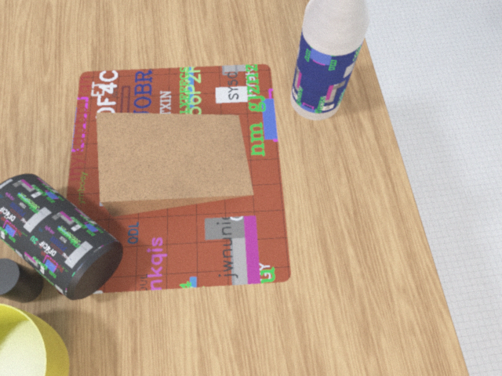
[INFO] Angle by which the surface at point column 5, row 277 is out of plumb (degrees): 90°
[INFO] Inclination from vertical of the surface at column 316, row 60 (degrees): 0°
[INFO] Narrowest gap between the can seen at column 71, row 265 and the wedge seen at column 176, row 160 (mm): 17 mm
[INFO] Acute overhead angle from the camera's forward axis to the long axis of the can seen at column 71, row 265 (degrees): 55°
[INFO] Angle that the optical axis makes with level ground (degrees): 67°
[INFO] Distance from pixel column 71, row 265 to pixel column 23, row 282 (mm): 58 mm
